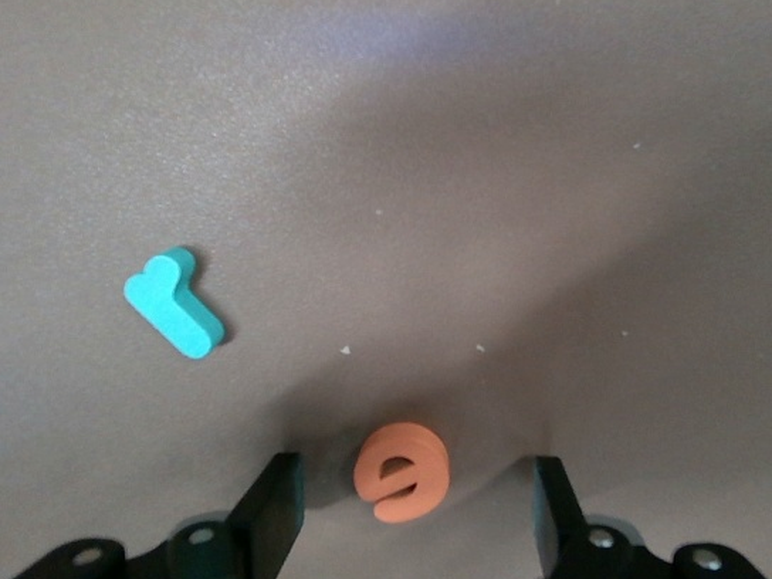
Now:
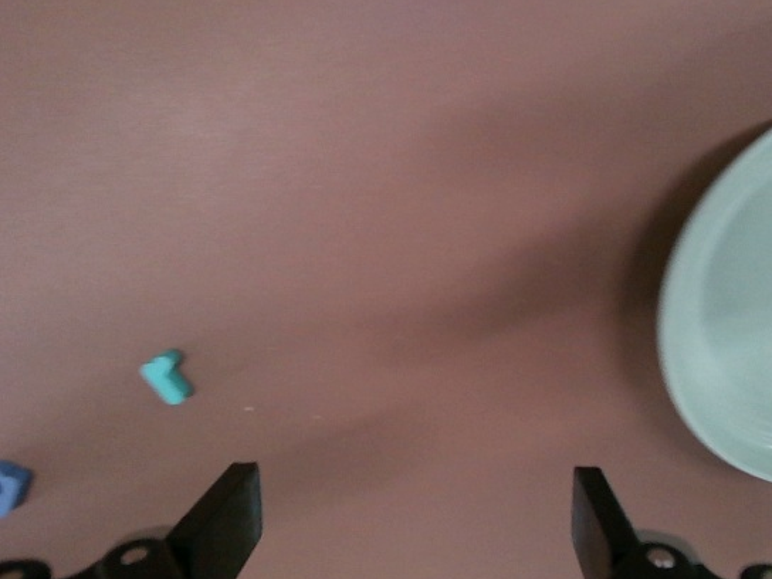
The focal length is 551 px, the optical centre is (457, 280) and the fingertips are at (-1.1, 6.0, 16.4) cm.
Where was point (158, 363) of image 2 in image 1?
[157, 275]
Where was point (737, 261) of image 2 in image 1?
out of view
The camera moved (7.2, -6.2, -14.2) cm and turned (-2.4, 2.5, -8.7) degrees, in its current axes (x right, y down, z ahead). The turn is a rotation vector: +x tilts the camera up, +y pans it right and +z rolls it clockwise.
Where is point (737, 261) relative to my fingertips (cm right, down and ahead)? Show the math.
In image 1: out of view, so can't triangulate
Estimated depth ≈ 26.0 cm
Right of the camera = (x − centre x) × depth / focal length = (737 − 457) × 26.0 / 551 = 13.2 cm
Down from the camera = (y − centre y) × depth / focal length = (261 − 280) × 26.0 / 551 = -0.9 cm
Offset = (right, down, depth) − fingertips = (13.2, -0.9, 26.0) − (-1.1, 6.0, 16.4) = (14.3, -6.9, 9.6) cm
Between the fingers? no
